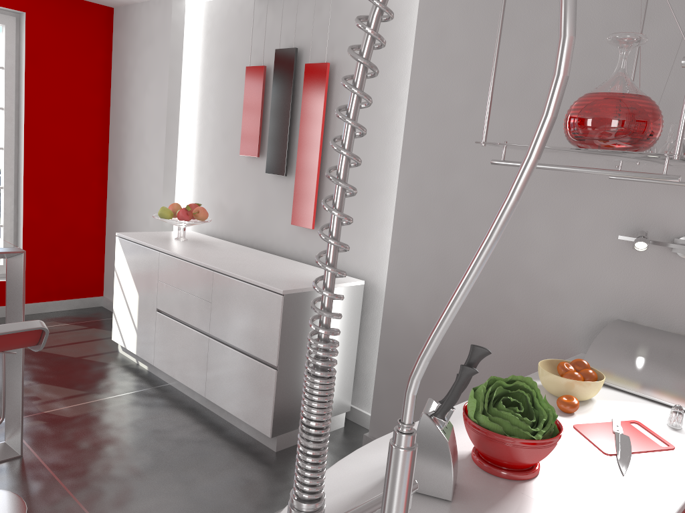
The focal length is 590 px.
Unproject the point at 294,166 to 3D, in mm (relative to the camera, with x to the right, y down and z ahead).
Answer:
(-315, -584, 3849)

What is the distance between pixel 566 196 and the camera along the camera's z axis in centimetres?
241

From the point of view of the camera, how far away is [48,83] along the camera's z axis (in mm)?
4750

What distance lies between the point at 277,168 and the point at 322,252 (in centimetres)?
333

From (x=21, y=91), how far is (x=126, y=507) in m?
3.59

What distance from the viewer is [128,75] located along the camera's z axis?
4889 millimetres

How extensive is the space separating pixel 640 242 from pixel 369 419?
6.33 feet

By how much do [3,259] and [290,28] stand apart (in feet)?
10.0

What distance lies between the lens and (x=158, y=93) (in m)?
4.57

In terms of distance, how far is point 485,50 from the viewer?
2627 mm

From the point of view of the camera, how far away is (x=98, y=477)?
2.72 meters

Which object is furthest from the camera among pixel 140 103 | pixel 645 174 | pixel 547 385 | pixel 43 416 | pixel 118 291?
pixel 140 103

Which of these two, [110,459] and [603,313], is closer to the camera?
[603,313]

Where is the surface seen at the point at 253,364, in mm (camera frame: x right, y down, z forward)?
(-472, 571, 3133)

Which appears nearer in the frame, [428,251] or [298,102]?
[428,251]

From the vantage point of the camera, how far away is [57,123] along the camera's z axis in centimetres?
485

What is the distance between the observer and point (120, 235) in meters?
4.10

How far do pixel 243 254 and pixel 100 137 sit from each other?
2220 mm

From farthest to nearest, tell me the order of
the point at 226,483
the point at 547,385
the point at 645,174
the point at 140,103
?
the point at 140,103
the point at 226,483
the point at 547,385
the point at 645,174

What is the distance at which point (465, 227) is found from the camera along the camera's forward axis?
2.74 meters

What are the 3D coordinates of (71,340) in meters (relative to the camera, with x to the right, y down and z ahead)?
(-2.04, 0.63, 4.46)

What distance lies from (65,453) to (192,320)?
0.97 meters

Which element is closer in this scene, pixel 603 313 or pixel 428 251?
pixel 603 313
